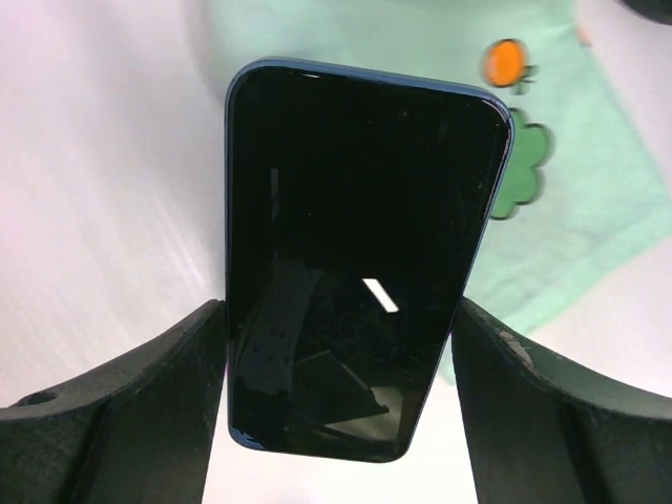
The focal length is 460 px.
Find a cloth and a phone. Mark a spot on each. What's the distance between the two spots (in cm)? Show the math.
Cloth: at (566, 200), depth ~ 21.1 cm
Phone: at (356, 242), depth ~ 12.5 cm
Difference across the image ~ 10.3 cm
Depth difference = 21.1 - 12.5 = 8.6 cm
Distance = sqrt(difference across the image**2 + depth difference**2) = sqrt(10.3**2 + 8.6**2) = 13.4 cm
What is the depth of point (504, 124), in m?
0.11
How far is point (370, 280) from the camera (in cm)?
13.1
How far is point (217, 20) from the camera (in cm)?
17.0
